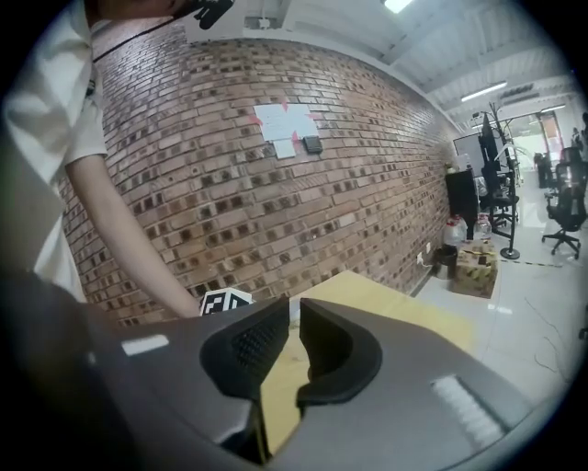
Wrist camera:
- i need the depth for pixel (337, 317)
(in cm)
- Roughly 7 centimetres
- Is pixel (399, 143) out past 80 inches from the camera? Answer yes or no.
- No
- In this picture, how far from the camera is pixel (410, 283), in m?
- Roughly 1.01 metres
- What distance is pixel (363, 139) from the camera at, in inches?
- Roughly 30 inches
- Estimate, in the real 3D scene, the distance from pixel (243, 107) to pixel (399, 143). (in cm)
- Roughly 120 centimetres
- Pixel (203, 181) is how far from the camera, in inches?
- Roughly 19 inches
